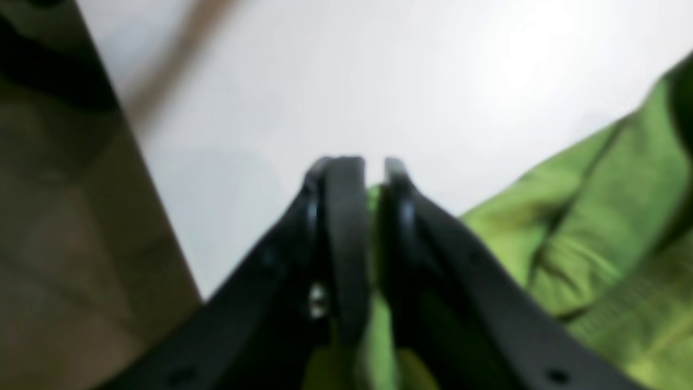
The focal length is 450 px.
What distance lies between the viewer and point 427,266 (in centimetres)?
8.6

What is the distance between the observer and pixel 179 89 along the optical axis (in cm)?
17.1

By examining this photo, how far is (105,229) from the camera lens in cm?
92.7

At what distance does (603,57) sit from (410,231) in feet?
0.364

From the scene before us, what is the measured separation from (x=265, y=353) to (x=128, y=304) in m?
0.953

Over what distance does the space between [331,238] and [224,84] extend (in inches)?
3.87

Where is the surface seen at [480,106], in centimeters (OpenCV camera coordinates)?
(4.7, -3.1, 15.6)

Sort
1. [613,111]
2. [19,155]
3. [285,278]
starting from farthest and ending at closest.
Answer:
1. [19,155]
2. [613,111]
3. [285,278]

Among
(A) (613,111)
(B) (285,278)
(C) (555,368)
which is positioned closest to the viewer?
(C) (555,368)

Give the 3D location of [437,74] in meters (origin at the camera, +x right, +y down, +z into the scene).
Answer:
(0.033, -0.042, 0.159)

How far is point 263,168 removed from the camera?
0.163 meters

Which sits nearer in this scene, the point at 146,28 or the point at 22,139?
the point at 146,28

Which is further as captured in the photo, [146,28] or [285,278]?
[146,28]

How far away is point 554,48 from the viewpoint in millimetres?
154

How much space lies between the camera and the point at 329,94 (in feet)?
0.536

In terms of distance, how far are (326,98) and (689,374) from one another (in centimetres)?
14.7

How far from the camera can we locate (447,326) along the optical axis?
3.07 inches

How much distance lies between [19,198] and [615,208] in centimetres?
112.0

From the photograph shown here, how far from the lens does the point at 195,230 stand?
0.164 meters

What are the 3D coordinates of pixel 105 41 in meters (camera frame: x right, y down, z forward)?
(-0.091, -0.058, 0.178)

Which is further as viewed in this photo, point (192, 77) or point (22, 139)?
point (22, 139)

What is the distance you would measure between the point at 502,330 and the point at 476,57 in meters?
0.120

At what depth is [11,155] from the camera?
971 mm
